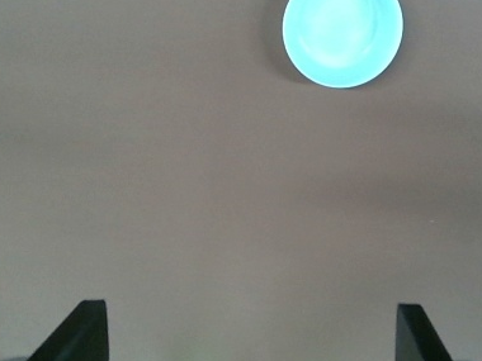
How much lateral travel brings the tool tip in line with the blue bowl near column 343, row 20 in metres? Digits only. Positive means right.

0.072

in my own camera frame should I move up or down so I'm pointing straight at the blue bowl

up

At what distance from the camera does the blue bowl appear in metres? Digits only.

0.524

